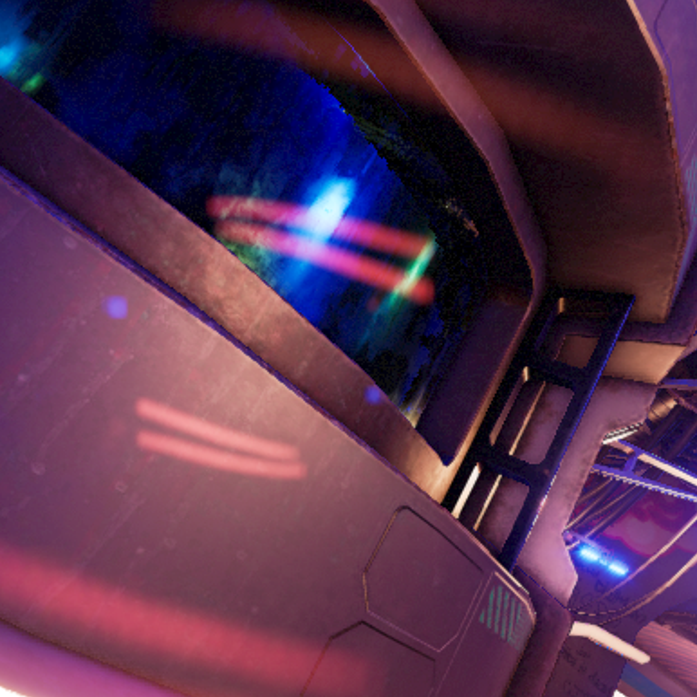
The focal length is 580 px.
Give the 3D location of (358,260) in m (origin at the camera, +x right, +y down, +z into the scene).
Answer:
(0.02, -0.34, 2.31)

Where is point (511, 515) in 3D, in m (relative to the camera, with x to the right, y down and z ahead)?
(0.91, 0.97, 3.50)

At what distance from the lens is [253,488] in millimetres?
1228

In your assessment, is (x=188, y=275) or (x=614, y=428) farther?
(x=614, y=428)

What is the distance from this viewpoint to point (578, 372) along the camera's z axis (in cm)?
306

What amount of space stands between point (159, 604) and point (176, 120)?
149cm

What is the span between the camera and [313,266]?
7.10 ft

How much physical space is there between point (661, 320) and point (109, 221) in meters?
2.92

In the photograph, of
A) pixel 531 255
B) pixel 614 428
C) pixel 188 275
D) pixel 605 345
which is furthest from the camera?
pixel 614 428

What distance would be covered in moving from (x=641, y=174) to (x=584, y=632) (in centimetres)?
697

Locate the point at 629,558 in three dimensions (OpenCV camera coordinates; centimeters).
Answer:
(912, 702, 2073)

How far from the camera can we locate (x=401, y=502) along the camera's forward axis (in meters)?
1.51

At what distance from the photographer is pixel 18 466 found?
96 cm

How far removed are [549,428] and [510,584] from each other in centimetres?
178

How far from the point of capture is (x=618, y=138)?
2417 millimetres

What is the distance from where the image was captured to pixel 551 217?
2838mm

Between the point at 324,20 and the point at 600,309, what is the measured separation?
2.04 metres

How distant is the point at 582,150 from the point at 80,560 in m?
2.37

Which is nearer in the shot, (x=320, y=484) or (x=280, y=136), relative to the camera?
(x=320, y=484)

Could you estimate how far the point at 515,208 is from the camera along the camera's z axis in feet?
8.85

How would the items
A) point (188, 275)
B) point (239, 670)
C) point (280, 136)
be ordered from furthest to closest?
1. point (280, 136)
2. point (188, 275)
3. point (239, 670)

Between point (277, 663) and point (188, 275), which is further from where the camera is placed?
point (188, 275)

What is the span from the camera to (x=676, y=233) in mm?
2765
